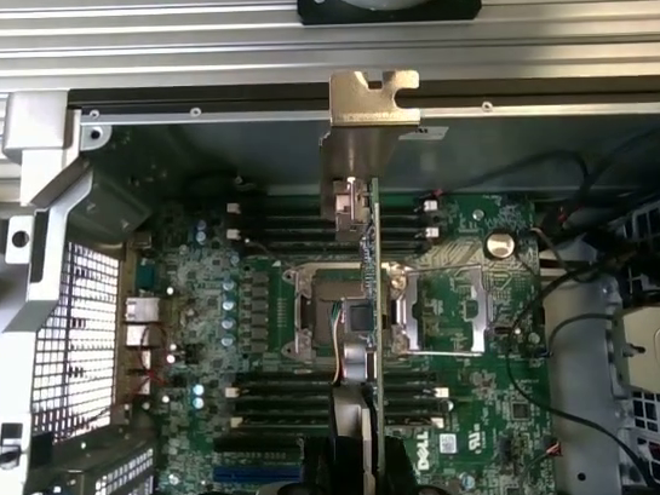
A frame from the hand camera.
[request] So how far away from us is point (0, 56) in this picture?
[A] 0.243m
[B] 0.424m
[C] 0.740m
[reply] B
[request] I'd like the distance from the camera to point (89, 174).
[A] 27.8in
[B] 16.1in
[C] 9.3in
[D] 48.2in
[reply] C
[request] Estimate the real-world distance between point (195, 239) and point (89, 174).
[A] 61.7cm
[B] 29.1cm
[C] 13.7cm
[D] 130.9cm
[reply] C
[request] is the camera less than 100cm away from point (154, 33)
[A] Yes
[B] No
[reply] A
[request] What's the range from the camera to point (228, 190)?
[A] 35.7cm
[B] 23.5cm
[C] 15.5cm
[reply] A
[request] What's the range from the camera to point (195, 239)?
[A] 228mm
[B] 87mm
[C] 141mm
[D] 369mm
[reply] D
